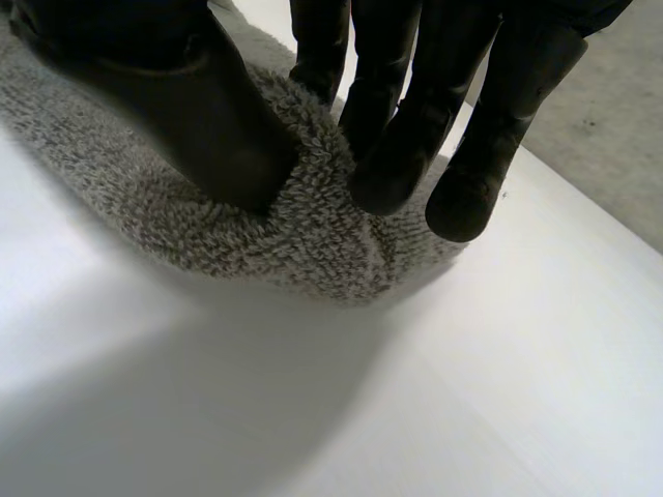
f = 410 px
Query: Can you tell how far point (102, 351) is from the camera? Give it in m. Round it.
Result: 0.11m
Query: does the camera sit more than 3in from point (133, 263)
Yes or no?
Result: yes
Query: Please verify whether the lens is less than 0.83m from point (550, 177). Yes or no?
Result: yes
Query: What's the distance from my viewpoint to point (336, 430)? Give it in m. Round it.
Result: 0.13m
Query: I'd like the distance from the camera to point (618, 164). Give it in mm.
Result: 558mm
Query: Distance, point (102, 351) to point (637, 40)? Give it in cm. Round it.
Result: 68cm
